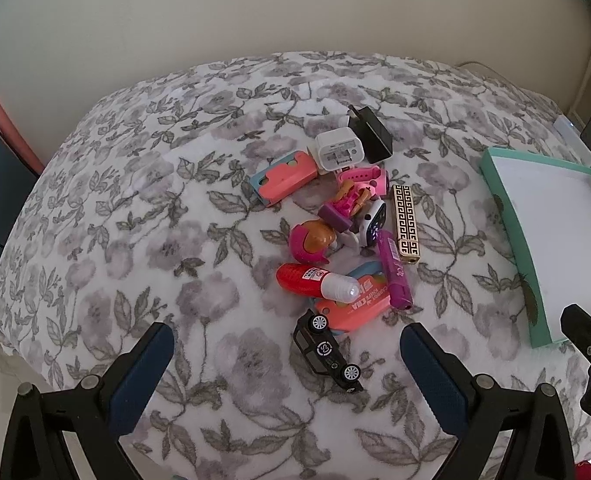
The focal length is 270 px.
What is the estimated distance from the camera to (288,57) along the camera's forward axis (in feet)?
1.51

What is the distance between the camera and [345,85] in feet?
1.24

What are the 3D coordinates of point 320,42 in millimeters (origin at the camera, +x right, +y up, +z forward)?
(59, 427, 463)

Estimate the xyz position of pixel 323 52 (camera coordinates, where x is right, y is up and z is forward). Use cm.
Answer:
(6.2, 39.2, 45.6)

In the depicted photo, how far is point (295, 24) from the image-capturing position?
435 millimetres

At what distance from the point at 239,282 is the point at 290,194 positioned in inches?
4.30

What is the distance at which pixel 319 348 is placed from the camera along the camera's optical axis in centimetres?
17.9

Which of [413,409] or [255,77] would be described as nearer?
[413,409]

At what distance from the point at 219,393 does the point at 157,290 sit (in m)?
0.12

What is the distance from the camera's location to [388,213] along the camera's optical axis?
259 millimetres

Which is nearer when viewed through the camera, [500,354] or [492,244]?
[500,354]

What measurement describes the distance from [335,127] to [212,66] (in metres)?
0.39

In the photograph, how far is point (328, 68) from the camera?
16.47 inches

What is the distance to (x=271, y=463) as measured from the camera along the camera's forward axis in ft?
0.52

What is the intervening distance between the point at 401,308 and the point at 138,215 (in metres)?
0.32

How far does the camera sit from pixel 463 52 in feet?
1.28

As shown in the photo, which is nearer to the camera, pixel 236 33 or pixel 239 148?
pixel 239 148

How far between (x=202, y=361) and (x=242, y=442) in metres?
0.08

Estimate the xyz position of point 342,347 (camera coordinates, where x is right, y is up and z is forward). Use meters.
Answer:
(0.039, -0.088, 0.204)

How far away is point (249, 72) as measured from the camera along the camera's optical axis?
1.472 feet

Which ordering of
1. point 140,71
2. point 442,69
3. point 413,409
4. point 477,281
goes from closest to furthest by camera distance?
point 413,409 < point 477,281 < point 442,69 < point 140,71

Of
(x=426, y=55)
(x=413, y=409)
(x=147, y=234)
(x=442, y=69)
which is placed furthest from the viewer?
(x=426, y=55)

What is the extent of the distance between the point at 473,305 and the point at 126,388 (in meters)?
0.26
